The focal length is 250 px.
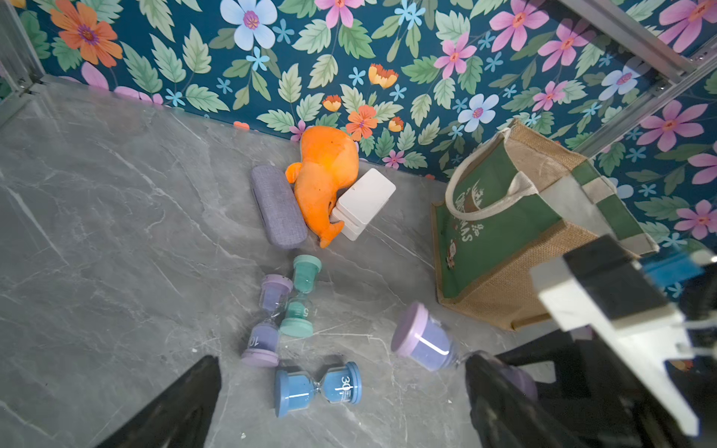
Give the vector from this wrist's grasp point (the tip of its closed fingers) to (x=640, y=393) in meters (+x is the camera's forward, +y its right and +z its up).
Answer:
(0.045, 0.165, -0.038)

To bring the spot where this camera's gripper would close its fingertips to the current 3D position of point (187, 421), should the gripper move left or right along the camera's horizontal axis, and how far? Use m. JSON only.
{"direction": "left", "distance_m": 0.047}

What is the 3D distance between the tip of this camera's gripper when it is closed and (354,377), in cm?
24.5

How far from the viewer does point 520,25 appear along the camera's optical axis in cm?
44.0

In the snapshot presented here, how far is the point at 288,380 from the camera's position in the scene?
28.3 cm

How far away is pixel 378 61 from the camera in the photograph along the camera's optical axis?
468 millimetres

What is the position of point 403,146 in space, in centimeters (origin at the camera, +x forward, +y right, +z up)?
(61.4, 13.8, 18.0)

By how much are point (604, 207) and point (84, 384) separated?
2.420 feet

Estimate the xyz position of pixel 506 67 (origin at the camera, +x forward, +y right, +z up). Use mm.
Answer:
(492, 314, 290)

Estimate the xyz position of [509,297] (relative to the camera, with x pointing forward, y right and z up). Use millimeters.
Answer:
(411, 268, -112)

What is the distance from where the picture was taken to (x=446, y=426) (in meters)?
0.356

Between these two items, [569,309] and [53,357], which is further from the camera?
[53,357]

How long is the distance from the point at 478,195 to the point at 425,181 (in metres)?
0.251

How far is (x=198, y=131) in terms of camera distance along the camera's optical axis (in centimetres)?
47.0

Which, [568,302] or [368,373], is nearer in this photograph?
[568,302]

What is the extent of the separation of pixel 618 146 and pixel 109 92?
1104 mm

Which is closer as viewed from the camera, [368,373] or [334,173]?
[368,373]

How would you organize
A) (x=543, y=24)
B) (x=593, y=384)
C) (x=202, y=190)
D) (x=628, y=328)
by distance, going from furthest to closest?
(x=543, y=24) → (x=202, y=190) → (x=593, y=384) → (x=628, y=328)

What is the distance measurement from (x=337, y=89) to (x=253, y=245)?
0.328 meters

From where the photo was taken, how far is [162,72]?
1.467 ft

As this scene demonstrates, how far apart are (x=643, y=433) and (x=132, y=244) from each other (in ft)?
1.604

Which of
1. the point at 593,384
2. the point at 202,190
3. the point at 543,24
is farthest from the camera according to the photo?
the point at 543,24

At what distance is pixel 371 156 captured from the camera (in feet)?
2.075

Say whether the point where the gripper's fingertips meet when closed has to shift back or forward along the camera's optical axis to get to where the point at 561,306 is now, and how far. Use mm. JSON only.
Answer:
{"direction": "forward", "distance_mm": 48}

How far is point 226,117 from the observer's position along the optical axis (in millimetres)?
523

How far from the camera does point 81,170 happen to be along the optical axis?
0.356m

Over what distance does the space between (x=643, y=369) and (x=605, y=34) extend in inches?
23.85
